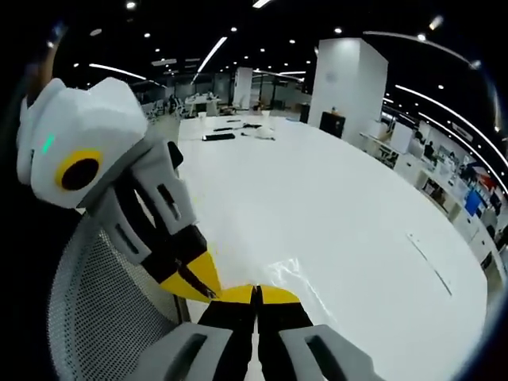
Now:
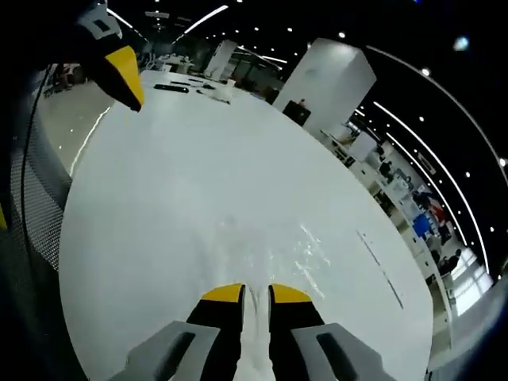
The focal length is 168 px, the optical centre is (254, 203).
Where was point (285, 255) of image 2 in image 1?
[345, 267]
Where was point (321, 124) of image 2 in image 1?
[358, 127]
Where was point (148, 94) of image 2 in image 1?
[199, 148]
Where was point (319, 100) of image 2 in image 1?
[347, 103]
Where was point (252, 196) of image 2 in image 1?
[315, 227]
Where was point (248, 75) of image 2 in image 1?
[274, 95]
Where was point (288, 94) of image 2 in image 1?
[318, 106]
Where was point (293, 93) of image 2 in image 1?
[322, 104]
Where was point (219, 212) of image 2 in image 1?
[295, 246]
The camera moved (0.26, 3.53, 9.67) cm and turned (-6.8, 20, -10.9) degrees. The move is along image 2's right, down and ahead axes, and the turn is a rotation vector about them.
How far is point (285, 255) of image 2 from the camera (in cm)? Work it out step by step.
Same point in image 1: (345, 267)
Lens distortion: too large to triangulate
Depth ~ 23.0 cm
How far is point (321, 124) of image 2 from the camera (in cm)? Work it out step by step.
Same point in image 1: (358, 127)
Lens distortion: too large to triangulate
Depth ~ 221.4 cm
